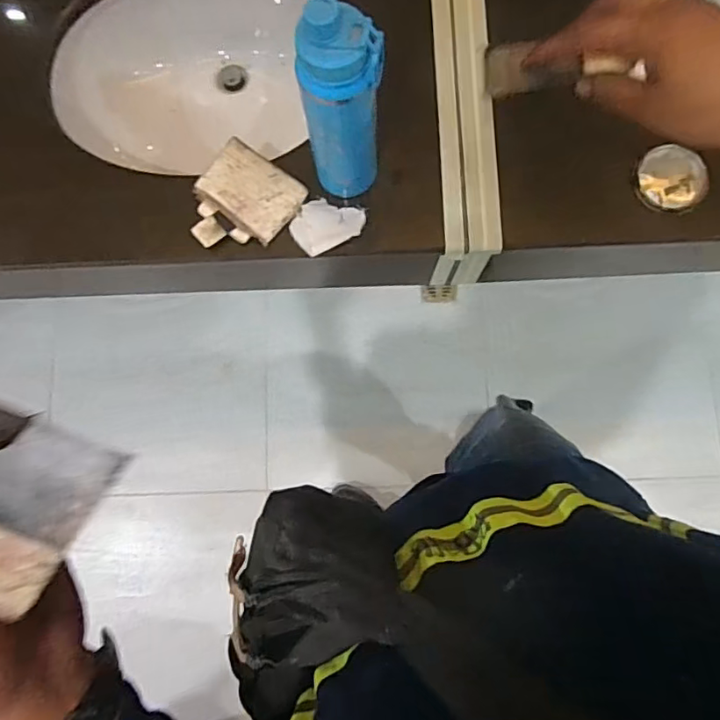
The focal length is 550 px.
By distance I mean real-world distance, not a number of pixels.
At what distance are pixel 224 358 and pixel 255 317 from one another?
0.510 ft

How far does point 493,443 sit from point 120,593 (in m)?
1.12

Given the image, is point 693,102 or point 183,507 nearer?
point 693,102

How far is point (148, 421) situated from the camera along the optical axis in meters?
1.58

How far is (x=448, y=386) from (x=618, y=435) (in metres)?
0.49

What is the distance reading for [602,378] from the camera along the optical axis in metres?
1.54

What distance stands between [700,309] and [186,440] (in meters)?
1.46

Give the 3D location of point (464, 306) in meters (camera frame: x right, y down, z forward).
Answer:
(0.294, -0.152, 1.539)

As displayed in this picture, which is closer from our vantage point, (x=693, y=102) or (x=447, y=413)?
(x=693, y=102)

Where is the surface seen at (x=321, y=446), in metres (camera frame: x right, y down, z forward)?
(-0.107, 0.242, 1.525)

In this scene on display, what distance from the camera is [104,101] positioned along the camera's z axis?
87.3 cm

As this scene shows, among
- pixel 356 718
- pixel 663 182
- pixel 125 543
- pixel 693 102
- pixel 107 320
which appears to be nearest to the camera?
pixel 356 718

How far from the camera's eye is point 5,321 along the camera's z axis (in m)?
1.46

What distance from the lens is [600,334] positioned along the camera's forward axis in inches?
60.57

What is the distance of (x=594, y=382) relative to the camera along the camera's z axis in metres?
1.55

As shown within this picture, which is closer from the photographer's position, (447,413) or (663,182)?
(663,182)

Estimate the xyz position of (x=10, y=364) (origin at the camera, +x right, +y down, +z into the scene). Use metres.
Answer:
(-0.951, 0.013, 1.485)

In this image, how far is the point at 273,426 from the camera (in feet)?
4.99

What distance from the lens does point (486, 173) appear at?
729 millimetres

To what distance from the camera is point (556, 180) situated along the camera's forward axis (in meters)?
0.77

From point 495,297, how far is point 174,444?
99.7 cm

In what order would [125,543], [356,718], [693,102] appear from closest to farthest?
1. [356,718]
2. [693,102]
3. [125,543]

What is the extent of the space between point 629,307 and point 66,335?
158.7cm
